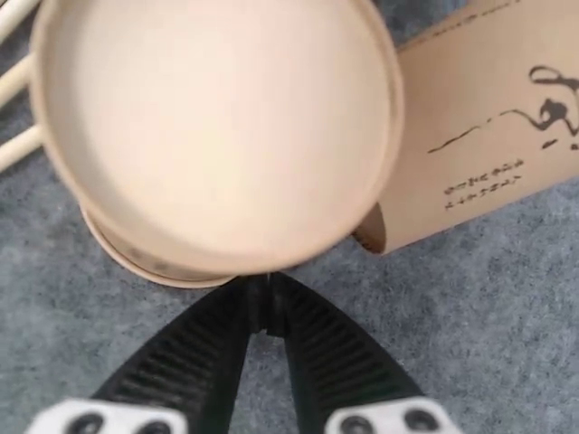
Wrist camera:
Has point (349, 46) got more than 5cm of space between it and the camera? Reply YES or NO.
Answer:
YES
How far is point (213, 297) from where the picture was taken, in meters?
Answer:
0.115
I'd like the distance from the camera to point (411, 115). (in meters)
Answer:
0.104
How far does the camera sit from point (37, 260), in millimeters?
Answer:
125
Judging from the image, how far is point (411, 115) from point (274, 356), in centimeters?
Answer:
9.4
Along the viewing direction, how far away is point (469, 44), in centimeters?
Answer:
10.7
